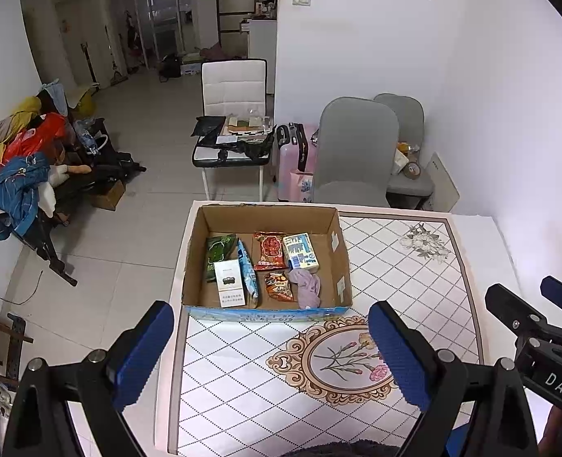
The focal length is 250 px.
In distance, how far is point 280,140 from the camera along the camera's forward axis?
1513 millimetres

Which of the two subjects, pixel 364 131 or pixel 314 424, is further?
pixel 364 131

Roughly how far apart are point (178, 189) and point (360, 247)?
5.162 ft

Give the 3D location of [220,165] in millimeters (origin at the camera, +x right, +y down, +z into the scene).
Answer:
(-374, -390, 1491)

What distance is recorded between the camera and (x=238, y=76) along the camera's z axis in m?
1.440

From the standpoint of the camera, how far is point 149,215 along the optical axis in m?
1.724

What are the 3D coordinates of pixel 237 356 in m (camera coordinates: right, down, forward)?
(-0.106, 0.313, 0.552)

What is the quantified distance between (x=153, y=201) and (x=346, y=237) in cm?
160.0

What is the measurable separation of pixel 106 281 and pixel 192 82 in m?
3.068

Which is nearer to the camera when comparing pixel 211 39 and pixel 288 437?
pixel 288 437

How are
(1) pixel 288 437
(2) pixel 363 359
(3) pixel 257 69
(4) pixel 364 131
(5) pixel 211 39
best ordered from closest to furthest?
(1) pixel 288 437 → (2) pixel 363 359 → (4) pixel 364 131 → (3) pixel 257 69 → (5) pixel 211 39

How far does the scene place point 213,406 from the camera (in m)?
0.470

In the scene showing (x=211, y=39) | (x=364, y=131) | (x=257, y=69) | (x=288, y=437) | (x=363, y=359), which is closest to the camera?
(x=288, y=437)

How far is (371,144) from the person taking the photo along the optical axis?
1.184 meters

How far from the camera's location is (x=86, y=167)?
4.706ft

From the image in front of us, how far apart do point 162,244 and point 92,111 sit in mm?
2939

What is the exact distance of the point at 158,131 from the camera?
2335 mm

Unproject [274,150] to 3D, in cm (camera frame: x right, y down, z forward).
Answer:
(-3.9, -51.2, 158.9)

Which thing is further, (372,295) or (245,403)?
(372,295)

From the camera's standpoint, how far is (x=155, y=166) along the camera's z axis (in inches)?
79.66

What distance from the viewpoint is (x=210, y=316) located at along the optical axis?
1.817 feet

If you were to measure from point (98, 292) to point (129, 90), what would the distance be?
340.3 cm

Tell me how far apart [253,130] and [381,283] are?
1274 millimetres
